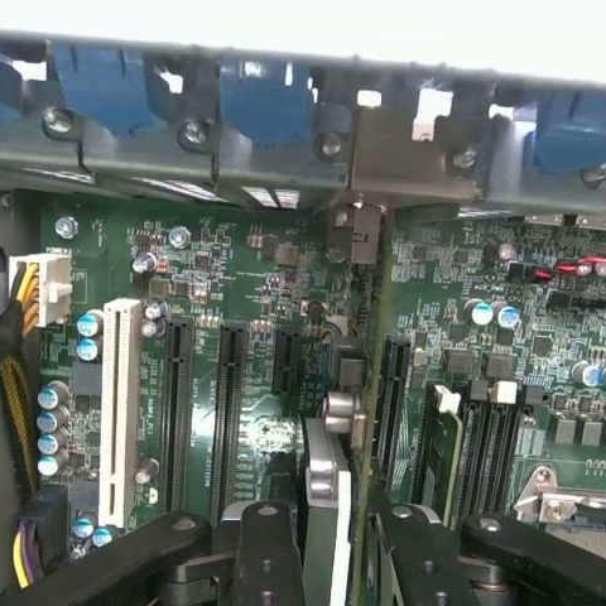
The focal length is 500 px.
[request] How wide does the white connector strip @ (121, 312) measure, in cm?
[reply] 1.3 cm
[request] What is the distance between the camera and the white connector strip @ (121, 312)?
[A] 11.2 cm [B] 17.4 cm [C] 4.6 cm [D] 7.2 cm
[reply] B
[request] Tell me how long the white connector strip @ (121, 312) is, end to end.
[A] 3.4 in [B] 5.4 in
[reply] A
